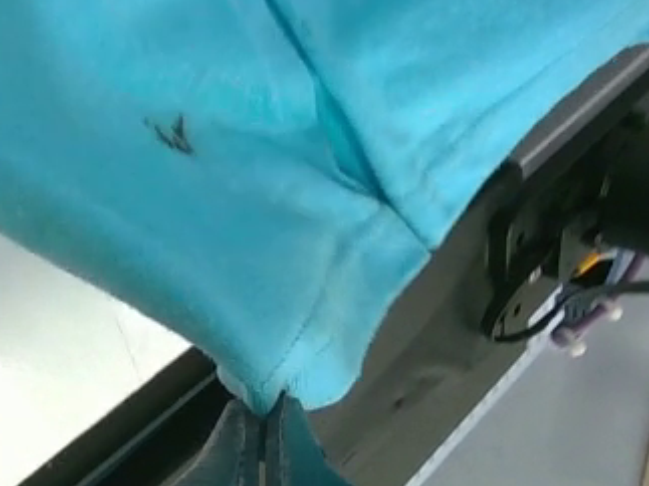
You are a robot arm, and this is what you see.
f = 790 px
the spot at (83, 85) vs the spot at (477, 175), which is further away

the spot at (477, 175)

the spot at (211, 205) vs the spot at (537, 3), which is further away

the spot at (537, 3)

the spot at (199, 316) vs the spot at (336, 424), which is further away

the spot at (336, 424)

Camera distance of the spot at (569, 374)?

48.2 cm

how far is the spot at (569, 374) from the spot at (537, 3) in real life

32.2 cm

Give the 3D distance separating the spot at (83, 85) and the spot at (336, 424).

17.0 cm

